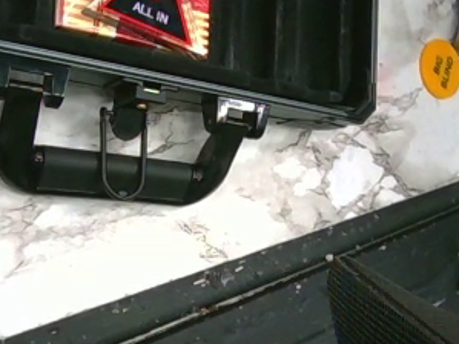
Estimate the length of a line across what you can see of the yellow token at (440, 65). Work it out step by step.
Physical size ≈ 4.9 cm
Endpoints: (440, 40), (440, 99)
Apparent size = 99 − 40 = 59 px
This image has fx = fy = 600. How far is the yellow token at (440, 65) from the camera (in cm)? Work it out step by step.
Depth = focal length × physical size ÷ apparent size = 600 × 4.9 ÷ 59 = 49.8 cm
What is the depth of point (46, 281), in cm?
32.5
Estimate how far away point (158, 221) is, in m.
0.360
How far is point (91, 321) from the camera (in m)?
0.339
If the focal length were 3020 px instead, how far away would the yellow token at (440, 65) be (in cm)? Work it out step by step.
Depth = focal length × physical size ÷ apparent size = 3020 × 4.9 ÷ 59 = 250.8 cm
